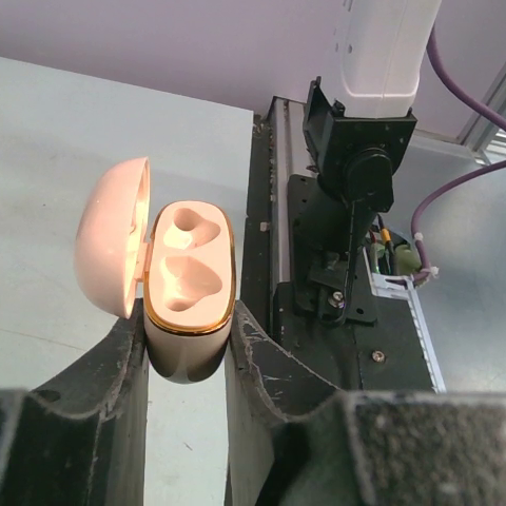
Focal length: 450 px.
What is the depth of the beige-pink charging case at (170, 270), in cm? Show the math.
True span ≈ 4.8 cm
Opposite edges: (93, 189), (228, 331)
Span in pixels = √((228 - 93)² + (331 - 189)²) = 196 px
Depth = focal length · true span / span in pixels = 450 · 4.8 / 196 = 11.0 cm
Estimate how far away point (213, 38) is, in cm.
62.8
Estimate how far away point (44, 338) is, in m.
0.317
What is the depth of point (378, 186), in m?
0.335
